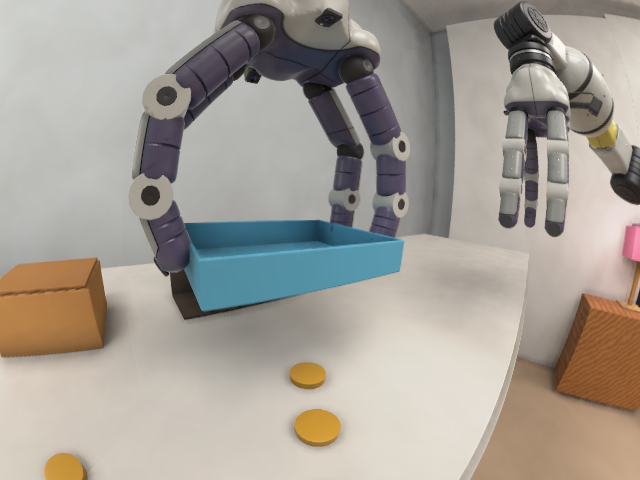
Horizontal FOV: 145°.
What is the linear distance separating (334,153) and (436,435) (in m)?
1.146

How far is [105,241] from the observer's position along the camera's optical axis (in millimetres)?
571

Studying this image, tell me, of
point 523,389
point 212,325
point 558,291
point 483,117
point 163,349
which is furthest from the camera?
point 483,117

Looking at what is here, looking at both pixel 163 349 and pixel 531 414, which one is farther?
pixel 531 414

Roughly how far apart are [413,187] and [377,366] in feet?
5.456

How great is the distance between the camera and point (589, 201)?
0.877 metres

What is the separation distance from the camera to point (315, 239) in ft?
0.967

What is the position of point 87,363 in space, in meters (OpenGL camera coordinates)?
(-0.263, -0.140, -0.174)

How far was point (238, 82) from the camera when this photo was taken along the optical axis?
765 mm

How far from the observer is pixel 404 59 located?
1446 millimetres

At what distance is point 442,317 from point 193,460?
16.09 inches

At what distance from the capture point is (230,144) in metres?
0.805

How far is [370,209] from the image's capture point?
1.400 metres

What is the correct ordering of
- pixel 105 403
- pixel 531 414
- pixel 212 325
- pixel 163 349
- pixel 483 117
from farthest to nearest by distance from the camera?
pixel 483 117, pixel 531 414, pixel 212 325, pixel 163 349, pixel 105 403

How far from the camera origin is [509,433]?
671mm

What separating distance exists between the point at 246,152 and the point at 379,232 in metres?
0.770

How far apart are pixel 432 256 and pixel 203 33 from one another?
1.193 m

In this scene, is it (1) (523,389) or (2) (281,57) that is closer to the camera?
(2) (281,57)

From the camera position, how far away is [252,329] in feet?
1.078

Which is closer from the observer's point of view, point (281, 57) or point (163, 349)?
point (281, 57)

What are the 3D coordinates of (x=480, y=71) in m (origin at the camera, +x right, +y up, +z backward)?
(1.161, 1.219, -1.279)

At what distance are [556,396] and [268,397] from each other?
1.686m

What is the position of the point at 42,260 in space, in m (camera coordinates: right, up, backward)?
(-0.825, -0.061, -0.420)
